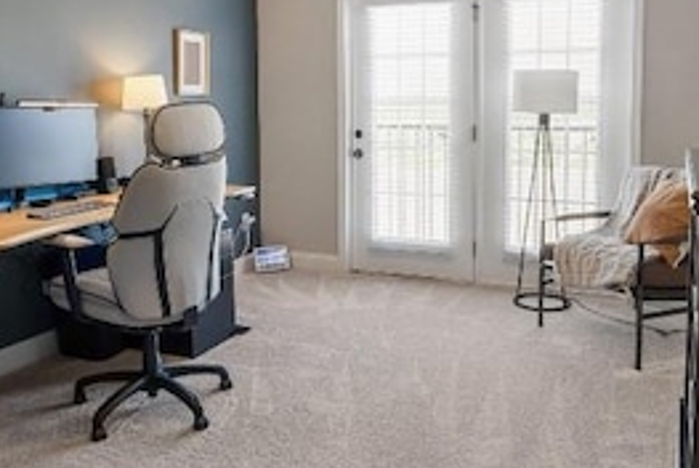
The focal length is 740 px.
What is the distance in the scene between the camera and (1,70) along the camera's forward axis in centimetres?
334

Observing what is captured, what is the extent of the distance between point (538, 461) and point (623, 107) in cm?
250

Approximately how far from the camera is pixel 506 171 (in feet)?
15.6

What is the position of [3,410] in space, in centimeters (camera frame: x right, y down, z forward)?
(-140, 70, 311)

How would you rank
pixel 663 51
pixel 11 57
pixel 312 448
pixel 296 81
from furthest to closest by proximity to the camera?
pixel 296 81, pixel 663 51, pixel 11 57, pixel 312 448

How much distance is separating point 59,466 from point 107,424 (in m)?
0.31

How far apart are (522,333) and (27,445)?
2374 mm

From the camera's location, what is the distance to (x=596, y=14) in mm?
4335

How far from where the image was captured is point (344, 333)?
3.97 meters

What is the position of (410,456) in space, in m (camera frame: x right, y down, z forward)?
(0.22, 0.76, 2.69)

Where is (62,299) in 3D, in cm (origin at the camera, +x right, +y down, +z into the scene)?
(-112, 24, 295)

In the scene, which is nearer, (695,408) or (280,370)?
(695,408)

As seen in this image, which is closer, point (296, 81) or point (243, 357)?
point (243, 357)

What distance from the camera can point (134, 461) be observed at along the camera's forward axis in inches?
105

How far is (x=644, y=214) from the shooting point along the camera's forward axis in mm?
3499

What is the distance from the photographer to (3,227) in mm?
2900

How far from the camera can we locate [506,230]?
4.84 meters

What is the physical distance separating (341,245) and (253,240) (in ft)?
2.27

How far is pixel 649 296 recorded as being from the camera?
3.54 m

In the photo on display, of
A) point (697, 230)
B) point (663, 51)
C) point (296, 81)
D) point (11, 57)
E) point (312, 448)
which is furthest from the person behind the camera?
point (296, 81)

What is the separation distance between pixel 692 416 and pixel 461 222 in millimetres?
3290

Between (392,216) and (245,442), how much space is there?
2.62m
